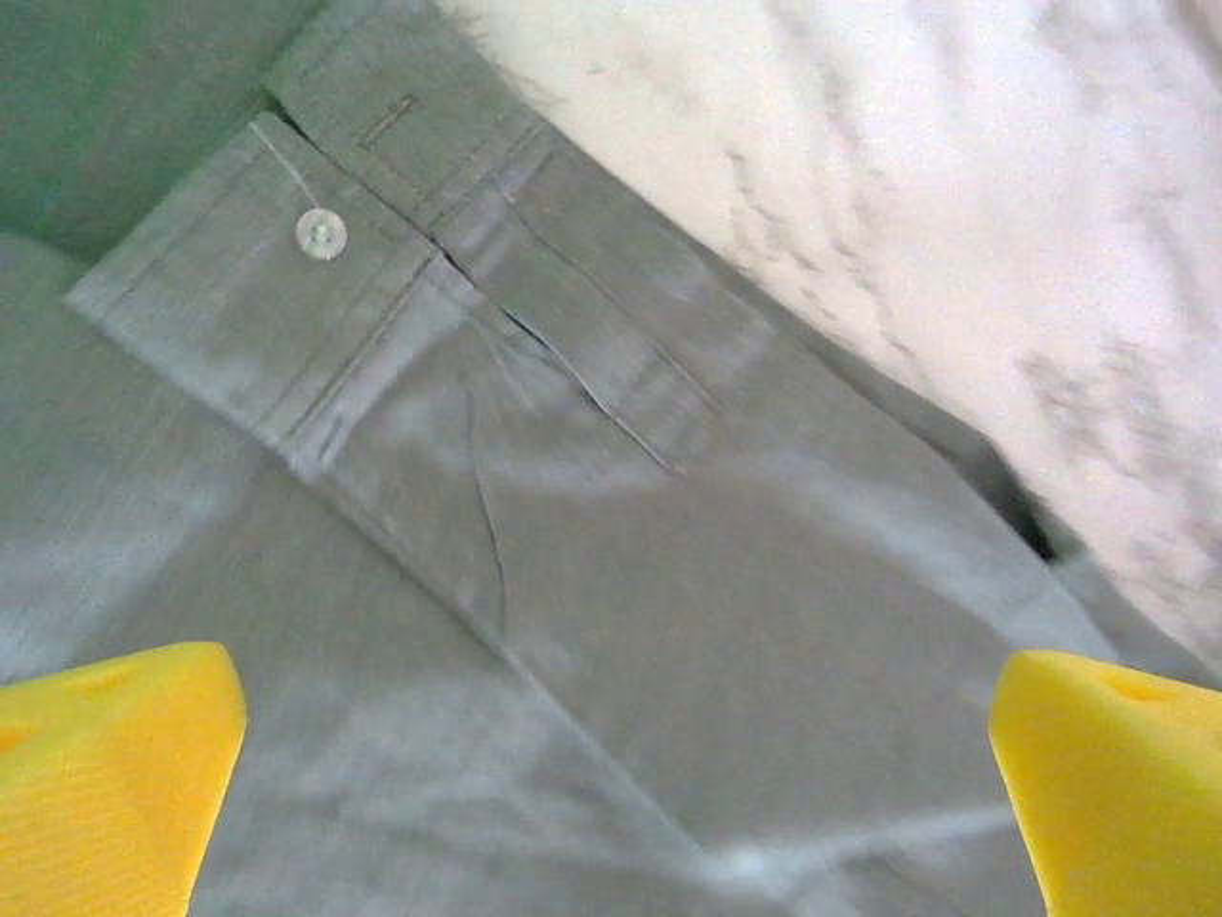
What's the depth to the white button at (319, 228), in mm? Write numbers in words. -> One hundred eighty-seven millimetres
Judging by the image, how wide do you think the white button at (319, 228) is, in mm? Write numbers in words. -> Twelve millimetres
